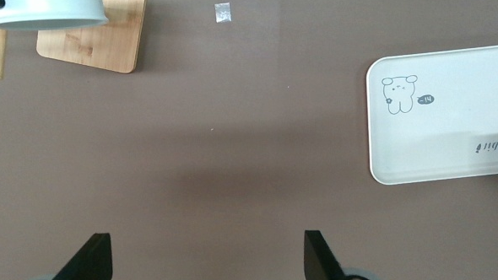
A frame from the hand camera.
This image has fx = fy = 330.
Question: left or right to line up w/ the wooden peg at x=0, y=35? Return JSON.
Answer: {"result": "left"}

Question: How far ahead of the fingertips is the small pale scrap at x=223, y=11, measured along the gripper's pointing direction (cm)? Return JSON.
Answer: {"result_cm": 38.2}

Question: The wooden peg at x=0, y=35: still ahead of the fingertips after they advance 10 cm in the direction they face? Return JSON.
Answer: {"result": true}

